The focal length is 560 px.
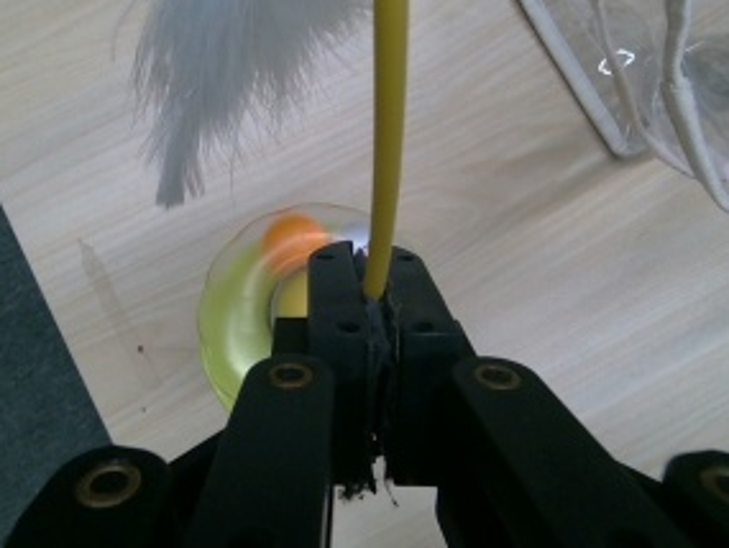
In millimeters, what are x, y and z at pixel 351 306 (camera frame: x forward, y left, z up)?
(97, 2, -6)

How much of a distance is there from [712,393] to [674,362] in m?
0.027

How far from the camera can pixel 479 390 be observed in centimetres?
7.5

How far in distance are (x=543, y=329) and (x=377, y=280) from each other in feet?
0.765

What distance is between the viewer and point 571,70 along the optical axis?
1.062ft

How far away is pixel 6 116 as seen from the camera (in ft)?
0.951

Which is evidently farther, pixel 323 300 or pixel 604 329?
pixel 604 329

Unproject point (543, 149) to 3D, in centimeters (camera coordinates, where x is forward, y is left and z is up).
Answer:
(32.3, -10.0, 7.0)

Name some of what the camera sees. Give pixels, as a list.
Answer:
- feather (228, 42)
- wire (390, 108)

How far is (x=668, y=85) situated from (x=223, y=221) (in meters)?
0.212

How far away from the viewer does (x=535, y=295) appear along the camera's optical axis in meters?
0.318

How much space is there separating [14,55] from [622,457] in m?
0.406

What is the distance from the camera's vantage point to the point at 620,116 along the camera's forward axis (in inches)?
12.79

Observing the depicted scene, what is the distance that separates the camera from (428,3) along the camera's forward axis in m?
0.321

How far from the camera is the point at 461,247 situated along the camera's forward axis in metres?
0.314

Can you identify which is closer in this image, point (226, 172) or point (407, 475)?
point (407, 475)

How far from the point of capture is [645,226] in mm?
327
